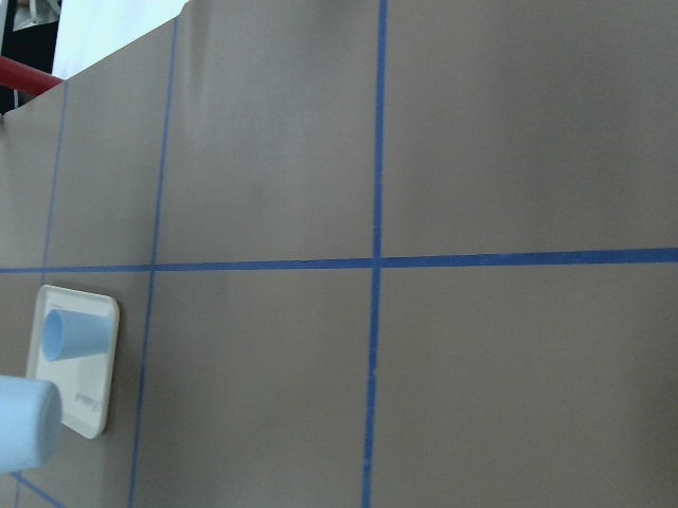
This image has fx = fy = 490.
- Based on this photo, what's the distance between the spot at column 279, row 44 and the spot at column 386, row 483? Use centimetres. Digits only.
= 50.7
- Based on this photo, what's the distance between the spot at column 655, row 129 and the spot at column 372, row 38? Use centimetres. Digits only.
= 28.9
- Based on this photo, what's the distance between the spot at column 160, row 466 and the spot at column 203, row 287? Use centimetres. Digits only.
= 24.6
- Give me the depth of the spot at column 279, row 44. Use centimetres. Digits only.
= 60.7
